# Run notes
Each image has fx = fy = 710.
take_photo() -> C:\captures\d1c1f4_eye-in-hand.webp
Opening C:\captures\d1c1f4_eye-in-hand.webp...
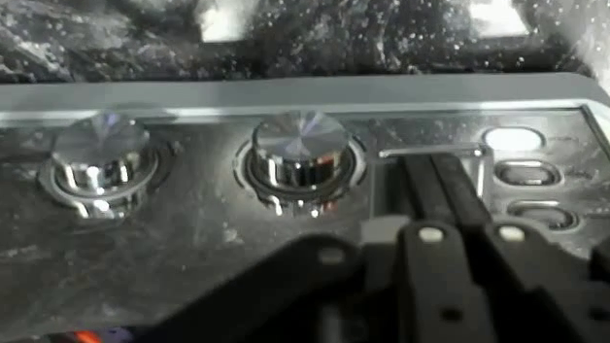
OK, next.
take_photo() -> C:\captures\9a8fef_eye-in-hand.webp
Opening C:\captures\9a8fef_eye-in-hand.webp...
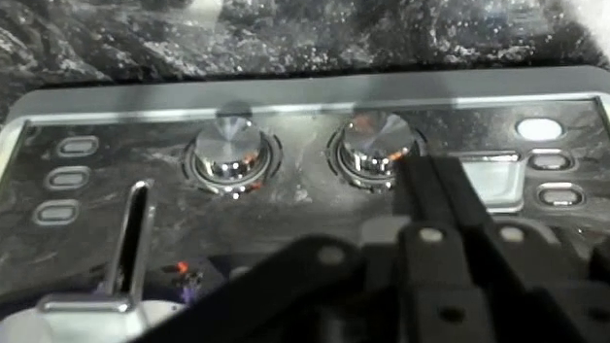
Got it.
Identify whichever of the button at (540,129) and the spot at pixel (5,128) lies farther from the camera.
the spot at pixel (5,128)
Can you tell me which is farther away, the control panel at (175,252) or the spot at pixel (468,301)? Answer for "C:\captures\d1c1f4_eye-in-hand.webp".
the control panel at (175,252)
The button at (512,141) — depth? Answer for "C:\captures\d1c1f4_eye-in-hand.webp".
20.8cm
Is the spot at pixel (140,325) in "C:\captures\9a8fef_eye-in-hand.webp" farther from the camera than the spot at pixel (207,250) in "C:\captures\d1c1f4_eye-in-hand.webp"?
yes
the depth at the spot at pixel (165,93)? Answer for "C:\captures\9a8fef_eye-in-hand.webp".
29.9cm
